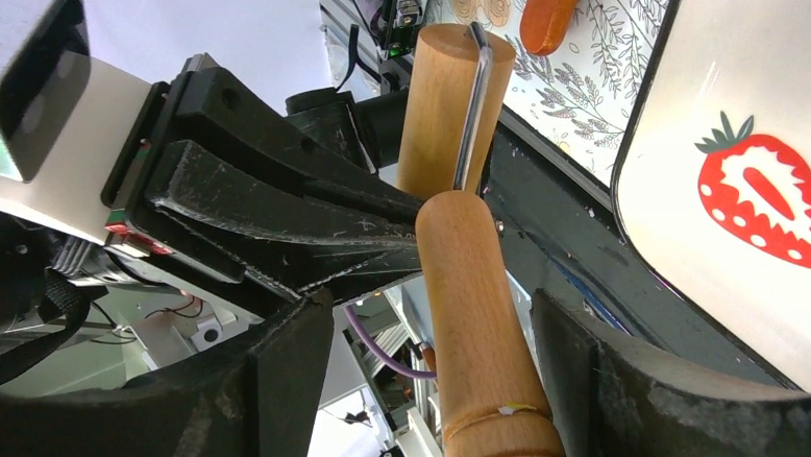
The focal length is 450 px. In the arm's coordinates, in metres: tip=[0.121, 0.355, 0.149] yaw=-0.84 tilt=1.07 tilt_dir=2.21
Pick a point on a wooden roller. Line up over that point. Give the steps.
Wooden roller: at (444, 69)
Spot straight below the gripper: (714, 171)
Error right in the picture ≈ -0.062 m
Error up in the picture ≈ 0.043 m
Picture right, in the arm's axes = (cos(yaw), sin(yaw)) = (cos(-0.84), sin(-0.84)) = (0.667, -0.745)
Picture up, in the arm's axes = (-sin(yaw), cos(yaw)) = (0.745, 0.667)
Move = error right × picture right + error up × picture up = -0.062 × (0.667, -0.745) + 0.043 × (0.745, 0.667) = (-0.009, 0.075) m
Goal = tip + move = (0.121, 0.355) + (-0.009, 0.075) = (0.112, 0.430) m
Distance to move = √((-0.009)² + 0.075²) = 0.076 m
Lined up before the move (within 0.02 m)? 0.076 ≥ 0.02, so no
